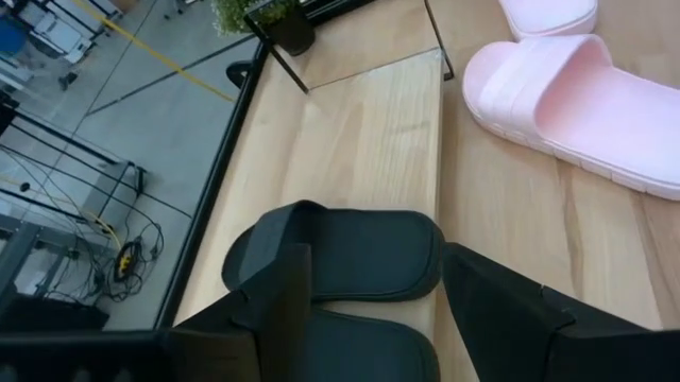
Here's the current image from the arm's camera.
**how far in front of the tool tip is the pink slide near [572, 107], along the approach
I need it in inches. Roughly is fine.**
About 9 inches.

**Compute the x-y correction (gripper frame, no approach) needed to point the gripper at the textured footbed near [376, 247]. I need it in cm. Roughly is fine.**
The alignment correction needed for the textured footbed near [376, 247] in the gripper's frame is 2 centimetres to the right and 9 centimetres down.

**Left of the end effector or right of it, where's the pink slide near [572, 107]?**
Should be right.

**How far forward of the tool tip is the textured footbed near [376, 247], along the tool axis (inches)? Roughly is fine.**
Looks like 6 inches.

